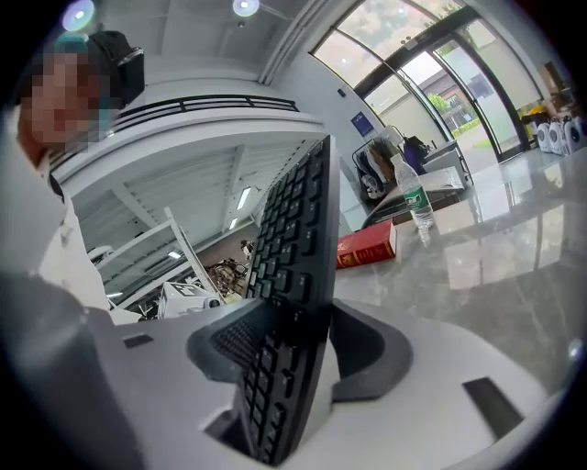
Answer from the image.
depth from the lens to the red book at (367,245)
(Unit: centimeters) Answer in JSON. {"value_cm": 37.0}
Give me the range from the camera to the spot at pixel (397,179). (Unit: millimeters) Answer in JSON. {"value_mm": 337}
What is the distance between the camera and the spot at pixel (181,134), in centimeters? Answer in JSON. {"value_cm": 114.9}
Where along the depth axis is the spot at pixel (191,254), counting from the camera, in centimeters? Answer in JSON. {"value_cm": 105.8}
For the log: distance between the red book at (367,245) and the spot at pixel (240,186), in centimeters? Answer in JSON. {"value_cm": 393.0}
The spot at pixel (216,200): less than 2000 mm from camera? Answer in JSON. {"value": false}
